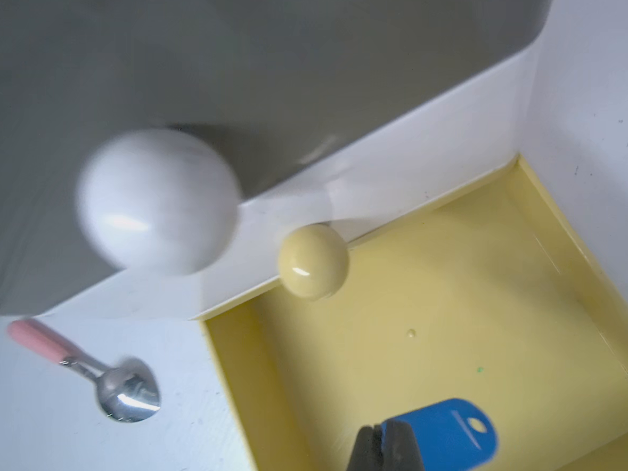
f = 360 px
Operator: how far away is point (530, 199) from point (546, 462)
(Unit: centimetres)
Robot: About 13.5 centimetres, straight-line.
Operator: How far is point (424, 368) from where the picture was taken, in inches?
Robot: The camera is 8.5 inches from point (424, 368).
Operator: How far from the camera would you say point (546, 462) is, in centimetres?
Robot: That's 18.7 centimetres.
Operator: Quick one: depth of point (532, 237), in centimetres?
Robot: The depth is 20.8 centimetres.
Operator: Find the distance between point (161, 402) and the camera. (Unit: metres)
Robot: Maybe 0.288 metres.
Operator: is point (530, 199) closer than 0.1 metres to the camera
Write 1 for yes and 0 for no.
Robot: 0
